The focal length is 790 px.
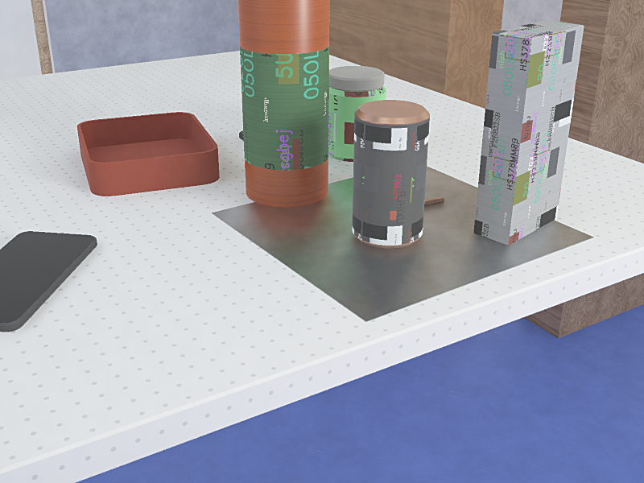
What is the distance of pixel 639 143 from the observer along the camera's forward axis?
74.41 inches

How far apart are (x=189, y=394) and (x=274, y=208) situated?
31.5 centimetres

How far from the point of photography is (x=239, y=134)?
1004mm

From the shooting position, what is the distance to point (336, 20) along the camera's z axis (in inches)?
82.79

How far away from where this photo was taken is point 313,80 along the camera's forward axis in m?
0.759

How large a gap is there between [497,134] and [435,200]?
5.21 inches

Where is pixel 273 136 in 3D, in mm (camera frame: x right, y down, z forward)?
(-48, -103, 774)

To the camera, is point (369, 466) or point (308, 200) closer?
point (308, 200)

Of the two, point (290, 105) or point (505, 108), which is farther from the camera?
point (290, 105)

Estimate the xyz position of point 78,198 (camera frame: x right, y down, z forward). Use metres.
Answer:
(-0.255, -0.045, 0.826)

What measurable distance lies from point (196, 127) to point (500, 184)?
0.404 meters

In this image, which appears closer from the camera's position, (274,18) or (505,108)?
(505,108)

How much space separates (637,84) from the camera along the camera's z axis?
180.3 centimetres

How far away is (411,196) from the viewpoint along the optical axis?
698mm

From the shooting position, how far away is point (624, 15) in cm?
169.4

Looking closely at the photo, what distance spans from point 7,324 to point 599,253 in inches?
19.76

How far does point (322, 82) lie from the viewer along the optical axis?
30.32 inches
